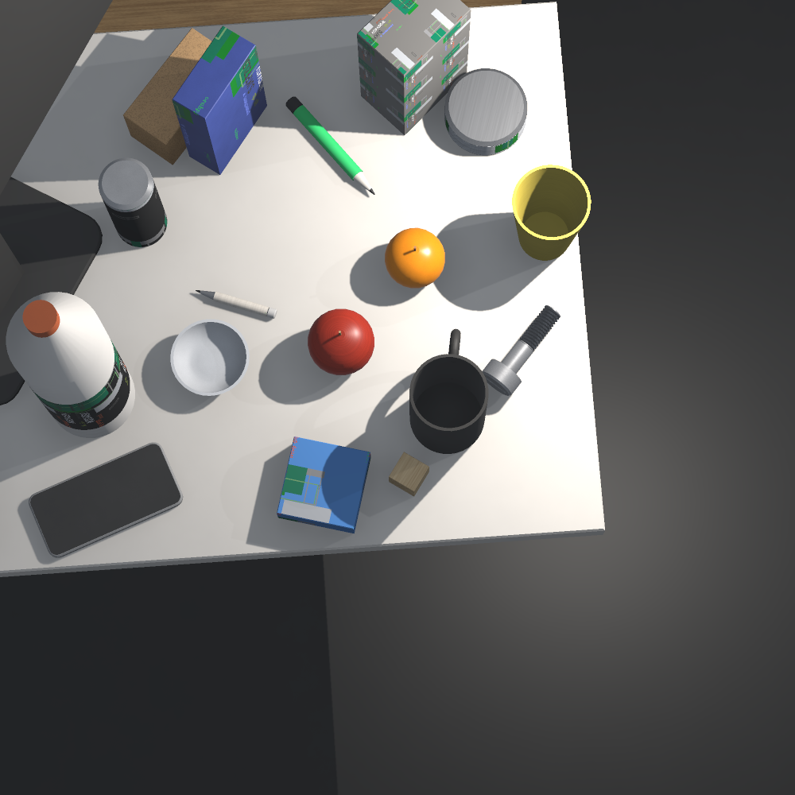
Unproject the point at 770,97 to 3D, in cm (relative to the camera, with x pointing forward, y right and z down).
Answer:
(316.4, 54.7, -43.9)

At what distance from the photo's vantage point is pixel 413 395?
6.952 feet

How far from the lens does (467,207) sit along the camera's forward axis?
2223mm

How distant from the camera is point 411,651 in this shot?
2.99 m

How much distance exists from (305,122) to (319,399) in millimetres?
291

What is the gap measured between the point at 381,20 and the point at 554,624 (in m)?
1.16

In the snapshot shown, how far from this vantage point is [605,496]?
3.04 m

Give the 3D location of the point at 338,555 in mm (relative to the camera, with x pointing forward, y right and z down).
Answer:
(3020, -83, 221)

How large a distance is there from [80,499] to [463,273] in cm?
44.9

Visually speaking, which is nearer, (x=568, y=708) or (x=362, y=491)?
(x=362, y=491)

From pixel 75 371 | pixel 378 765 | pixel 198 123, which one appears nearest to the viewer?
pixel 75 371

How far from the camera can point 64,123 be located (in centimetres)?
224.6

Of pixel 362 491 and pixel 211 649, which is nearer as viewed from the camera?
pixel 362 491

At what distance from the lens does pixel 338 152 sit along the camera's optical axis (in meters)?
2.22

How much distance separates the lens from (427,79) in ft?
7.06

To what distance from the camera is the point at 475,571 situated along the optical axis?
9.887 feet

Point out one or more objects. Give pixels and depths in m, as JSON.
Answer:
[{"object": "pen", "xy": [240, 304], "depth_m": 2.192}, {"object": "box", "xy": [220, 100], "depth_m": 2.081}]

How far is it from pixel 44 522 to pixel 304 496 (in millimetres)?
262
